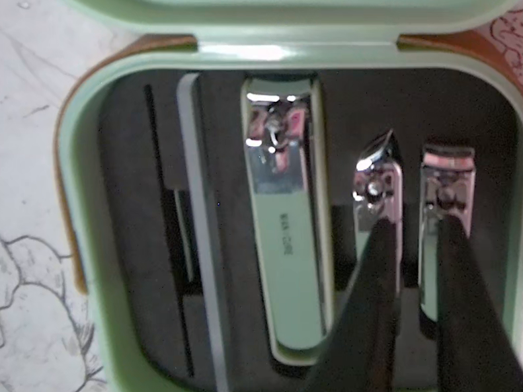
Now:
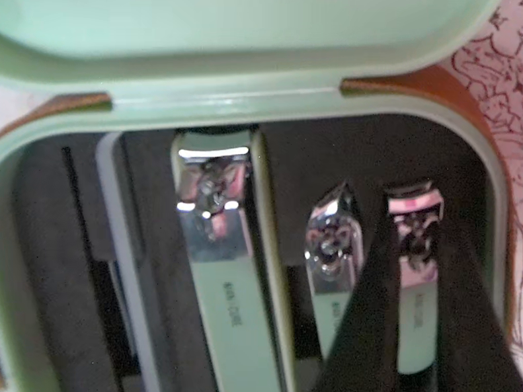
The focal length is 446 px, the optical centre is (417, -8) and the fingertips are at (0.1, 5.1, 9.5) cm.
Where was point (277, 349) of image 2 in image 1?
[321, 279]
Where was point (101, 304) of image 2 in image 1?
[168, 228]
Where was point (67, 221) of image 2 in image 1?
[144, 152]
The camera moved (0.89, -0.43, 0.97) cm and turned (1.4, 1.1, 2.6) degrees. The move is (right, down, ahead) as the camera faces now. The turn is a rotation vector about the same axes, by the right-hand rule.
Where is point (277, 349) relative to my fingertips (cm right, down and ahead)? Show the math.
In image 1: (321, 279)
Lens distortion: small
Without the rotation = (321, 279) rotated by (-1.4, -1.1, -2.6) degrees = (324, 300)
Disparity in y = 300 − 349 = -49 px
Pixels from centre = 300 − (-8) = 308 px
Depth = (focal length × move down − pixels from centre × move ahead) ÷ disparity = (446 × (-0.43) − 308 × 0.97) ÷ (-49) = (-191.78 − 298.76) ÷ (-49) = -490.54 ÷ (-49) = 10.0 cm
Right of the camera ≈ -3.1 cm
Down from the camera ≈ 7.5 cm
Offset = (right, down, depth) − fingertips = (-3.1, 7.5, 10.0) − (0.1, 5.1, 9.5) = (-3.2, 2.4, 0.5) cm
Is that point where the fingertips would close? no
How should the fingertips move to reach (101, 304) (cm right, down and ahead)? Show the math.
In image 1: (168, 228)
Lens distortion: small
Without the rotation = (168, 228) rotated by (-1.4, -1.1, -2.6) degrees = (165, 256)
Disparity in x = 165 − 101 = 64 px
Pixels from centre = 165 − 417 = -252 px
Depth = (focal length × move right − pixels from centre × move ahead) ÷ disparity = (446 × 0.89 − (-252) × 0.97) ÷ 64 = (396.94 − (-244.44)) ÷ 64 = 641.38 ÷ 64 = 10.0 cm
Right of the camera ≈ -7.1 cm
Down from the camera ≈ 6.6 cm
Offset = (right, down, depth) − fingertips = (-7.1, 6.6, 10.0) − (0.1, 5.1, 9.5) = (-7.2, 1.5, 0.5) cm
Is that point where the fingertips would close? no
